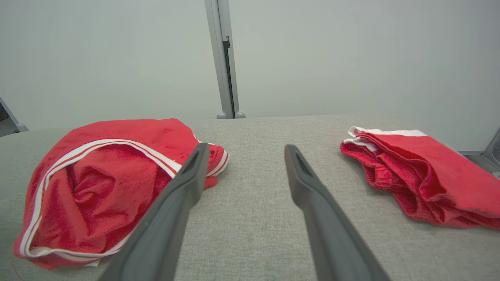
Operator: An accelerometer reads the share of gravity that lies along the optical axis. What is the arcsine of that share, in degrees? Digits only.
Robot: 34
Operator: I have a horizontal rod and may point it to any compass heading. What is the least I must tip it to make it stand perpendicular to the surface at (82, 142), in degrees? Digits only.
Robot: 87
